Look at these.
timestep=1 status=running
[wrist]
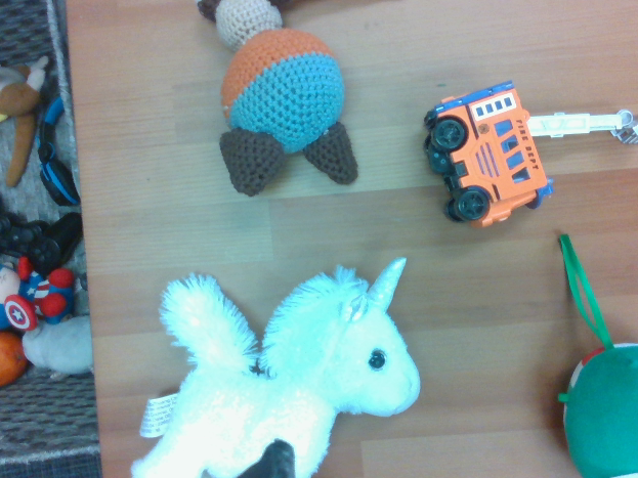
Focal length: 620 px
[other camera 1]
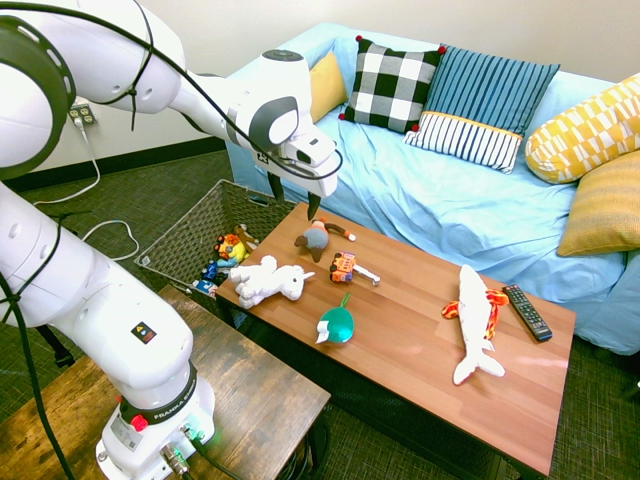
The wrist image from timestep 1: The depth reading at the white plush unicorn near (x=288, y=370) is 39.2 cm.
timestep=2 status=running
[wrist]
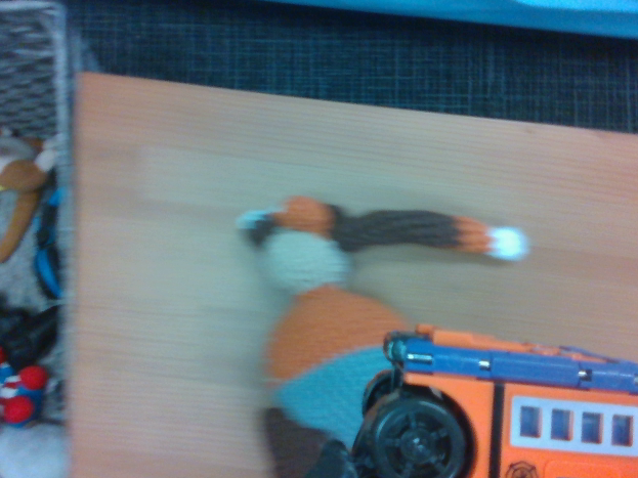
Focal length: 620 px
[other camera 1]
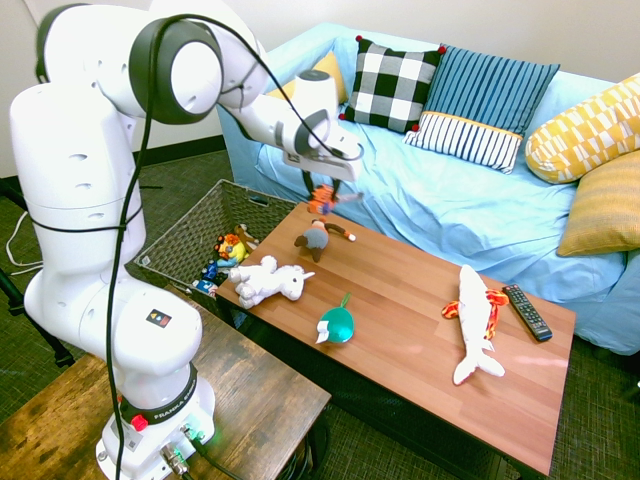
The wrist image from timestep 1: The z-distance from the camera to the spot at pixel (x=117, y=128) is 43.9 cm.
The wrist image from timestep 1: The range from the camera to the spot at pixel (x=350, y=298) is 40.1 cm.
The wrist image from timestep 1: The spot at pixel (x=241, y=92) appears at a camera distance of 39.0 cm.
